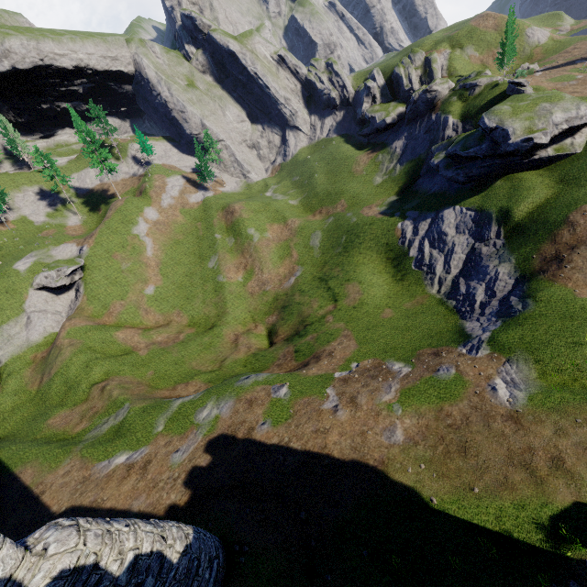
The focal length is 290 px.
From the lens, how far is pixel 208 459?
2156 cm

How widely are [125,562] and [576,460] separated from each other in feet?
68.1

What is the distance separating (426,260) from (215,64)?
73.7 metres

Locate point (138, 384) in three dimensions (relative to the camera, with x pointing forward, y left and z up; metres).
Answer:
(33.47, 17.73, -10.41)

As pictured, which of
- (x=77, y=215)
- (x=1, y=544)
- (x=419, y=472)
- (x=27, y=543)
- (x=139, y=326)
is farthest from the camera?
(x=77, y=215)

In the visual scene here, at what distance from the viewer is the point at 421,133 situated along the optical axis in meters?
52.7

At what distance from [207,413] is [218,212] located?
44.6 m

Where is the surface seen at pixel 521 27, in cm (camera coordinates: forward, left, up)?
(5775, -4485, 5243)

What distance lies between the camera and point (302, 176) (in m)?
67.6

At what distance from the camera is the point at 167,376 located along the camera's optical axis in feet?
116

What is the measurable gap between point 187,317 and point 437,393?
123ft

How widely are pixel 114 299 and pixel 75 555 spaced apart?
44.5 meters

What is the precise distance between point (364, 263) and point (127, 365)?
3452 cm

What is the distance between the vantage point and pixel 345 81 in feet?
223

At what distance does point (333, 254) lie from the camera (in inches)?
1875

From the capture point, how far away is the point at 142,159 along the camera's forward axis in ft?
207

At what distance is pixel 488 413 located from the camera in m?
18.6

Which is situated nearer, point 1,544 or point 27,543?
point 1,544

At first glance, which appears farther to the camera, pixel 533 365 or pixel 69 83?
pixel 69 83

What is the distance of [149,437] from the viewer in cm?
2483

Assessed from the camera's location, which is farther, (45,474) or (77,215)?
(77,215)

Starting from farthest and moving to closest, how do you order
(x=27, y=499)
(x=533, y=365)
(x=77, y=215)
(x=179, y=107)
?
(x=179, y=107) → (x=77, y=215) → (x=27, y=499) → (x=533, y=365)

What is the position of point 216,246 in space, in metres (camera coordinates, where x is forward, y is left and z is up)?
(54.69, 14.27, 8.80)
